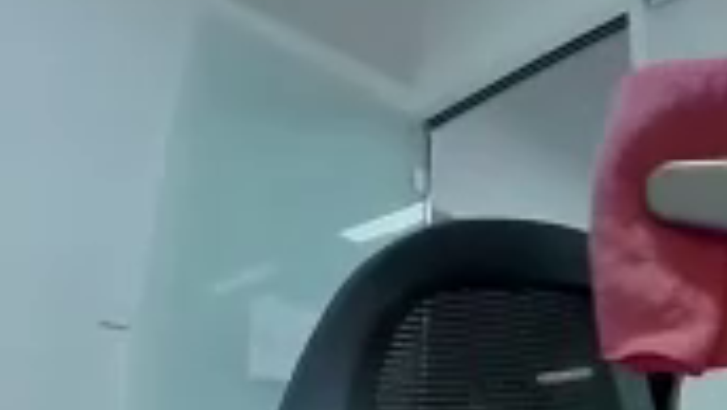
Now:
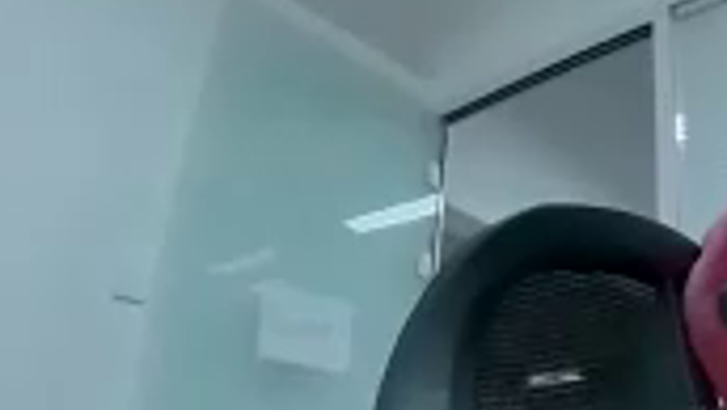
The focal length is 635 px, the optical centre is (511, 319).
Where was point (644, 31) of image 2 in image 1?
[620, 22]
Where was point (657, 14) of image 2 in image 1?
[632, 4]
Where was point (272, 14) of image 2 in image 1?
[246, 31]
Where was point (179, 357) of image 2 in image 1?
[170, 380]
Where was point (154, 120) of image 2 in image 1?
[131, 145]
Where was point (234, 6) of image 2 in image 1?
[207, 25]
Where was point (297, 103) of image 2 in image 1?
[276, 118]
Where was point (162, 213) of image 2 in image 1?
[145, 237]
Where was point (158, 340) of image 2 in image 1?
[147, 364]
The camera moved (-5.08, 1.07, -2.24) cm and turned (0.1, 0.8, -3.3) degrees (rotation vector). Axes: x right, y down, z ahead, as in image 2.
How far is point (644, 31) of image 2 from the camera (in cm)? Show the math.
Same point in image 1: (620, 22)
Lens distortion: too large to triangulate
Depth ≈ 177.6 cm
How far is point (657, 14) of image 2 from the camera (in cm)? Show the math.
Same point in image 1: (632, 4)
Lens distortion: too large to triangulate
Depth ≈ 172.5 cm
